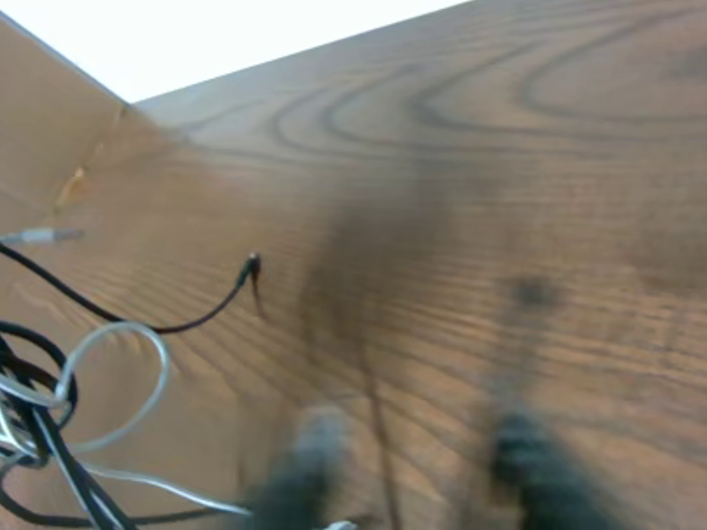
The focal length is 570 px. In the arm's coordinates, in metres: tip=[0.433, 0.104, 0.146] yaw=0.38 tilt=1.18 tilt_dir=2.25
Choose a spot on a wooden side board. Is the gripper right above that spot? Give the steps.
Wooden side board: pixel (658, 135)
Where the gripper would land: below the picture
Gap right in the picture ≈ 0.051 m
Gap up in the picture ≈ 0.195 m
Picture right, in the arm's axes = (cos(yaw), sin(yaw)) = (cos(0.38), sin(0.38)) = (0.929, 0.371)
Picture up, in the arm's axes = (-sin(yaw), cos(yaw)) = (-0.371, 0.929)
Move = gap right * picture right + gap up * picture up = 0.051 * (0.929, 0.371) + 0.195 * (-0.371, 0.929) = (-0.025, 0.200) m
Goal = tip + move = (0.433, 0.104) + (-0.025, 0.200) = (0.408, 0.304) m
Distance to move = sqrt((-0.025)^2 + 0.200^2) = 0.202 m
Lined up (within 0.02 m)? 0.202 >= 0.02, so no
